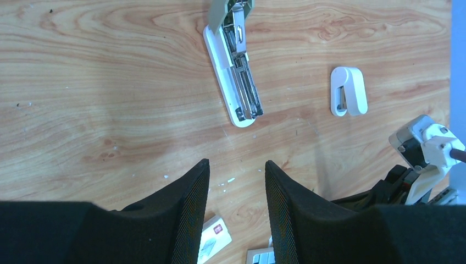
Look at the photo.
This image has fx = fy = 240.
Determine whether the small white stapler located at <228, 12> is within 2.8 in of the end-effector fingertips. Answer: No.
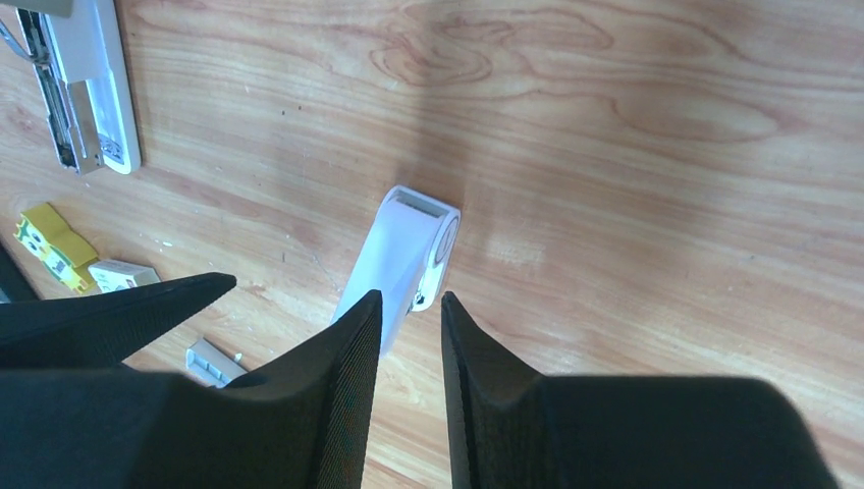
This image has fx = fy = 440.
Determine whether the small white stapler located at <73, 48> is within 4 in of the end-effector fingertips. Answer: No.
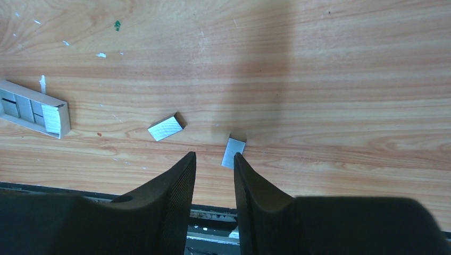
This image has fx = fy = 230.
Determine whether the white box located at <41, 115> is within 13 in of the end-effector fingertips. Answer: Yes.
